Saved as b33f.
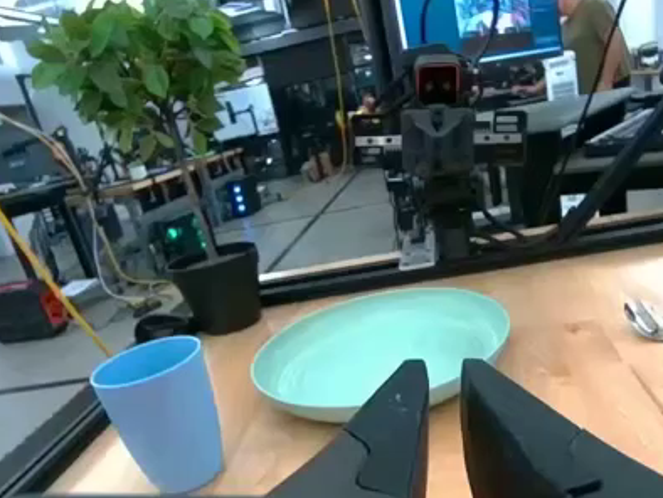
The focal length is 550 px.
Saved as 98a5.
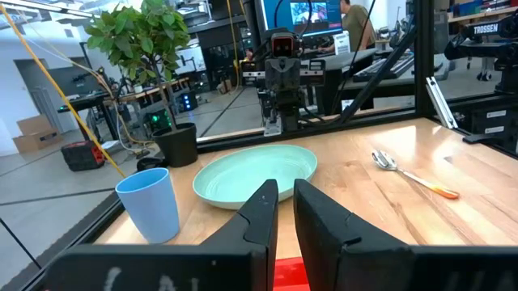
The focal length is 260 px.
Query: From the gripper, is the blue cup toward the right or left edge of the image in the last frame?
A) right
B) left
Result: B)
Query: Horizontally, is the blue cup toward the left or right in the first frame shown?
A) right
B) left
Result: B)
